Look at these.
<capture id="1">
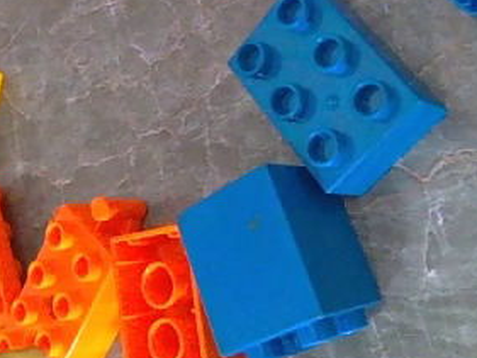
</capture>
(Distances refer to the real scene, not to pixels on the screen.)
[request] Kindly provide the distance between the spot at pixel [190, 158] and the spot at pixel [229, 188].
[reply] Straight-line distance, the spot at pixel [190, 158] to the spot at pixel [229, 188]: 0.051 m.
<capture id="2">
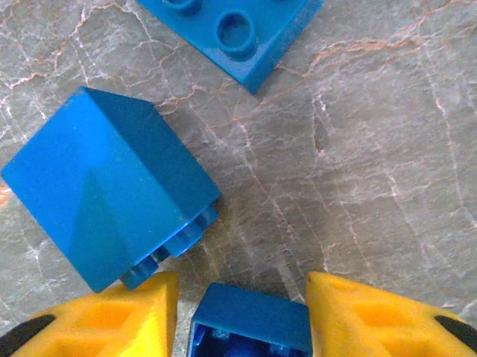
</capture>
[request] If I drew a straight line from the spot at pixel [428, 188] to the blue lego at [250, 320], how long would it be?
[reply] The distance of the spot at pixel [428, 188] from the blue lego at [250, 320] is about 0.063 m.
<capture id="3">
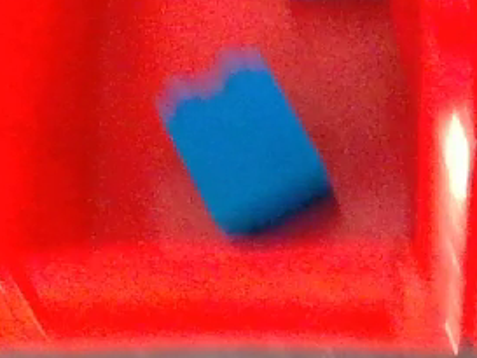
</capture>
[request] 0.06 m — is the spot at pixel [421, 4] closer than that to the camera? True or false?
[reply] False.
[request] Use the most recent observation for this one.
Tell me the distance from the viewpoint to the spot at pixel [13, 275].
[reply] The spot at pixel [13, 275] is at a depth of 0.167 m.
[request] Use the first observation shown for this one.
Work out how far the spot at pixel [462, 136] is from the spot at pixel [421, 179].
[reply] The spot at pixel [421, 179] lies at a distance from the spot at pixel [462, 136] of about 0.014 m.
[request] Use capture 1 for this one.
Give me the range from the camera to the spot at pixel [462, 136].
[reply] Judging by eye, the spot at pixel [462, 136] is 0.161 m from the camera.
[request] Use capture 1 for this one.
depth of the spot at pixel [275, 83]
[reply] The spot at pixel [275, 83] lies at roughly 0.171 m from the camera.
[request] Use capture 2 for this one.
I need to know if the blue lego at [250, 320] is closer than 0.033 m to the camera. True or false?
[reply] False.
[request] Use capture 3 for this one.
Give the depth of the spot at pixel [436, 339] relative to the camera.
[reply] Seen from the camera, the spot at pixel [436, 339] lies at a depth of 0.157 m.
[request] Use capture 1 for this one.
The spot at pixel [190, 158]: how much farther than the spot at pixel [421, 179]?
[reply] Relative to the camera, the spot at pixel [190, 158] is deeper than the spot at pixel [421, 179] by 0.045 m.
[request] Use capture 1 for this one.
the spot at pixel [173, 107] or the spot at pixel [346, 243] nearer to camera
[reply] Comparing the spot at pixel [173, 107] and the spot at pixel [346, 243], the smaller distance from the camera belongs to the spot at pixel [346, 243].
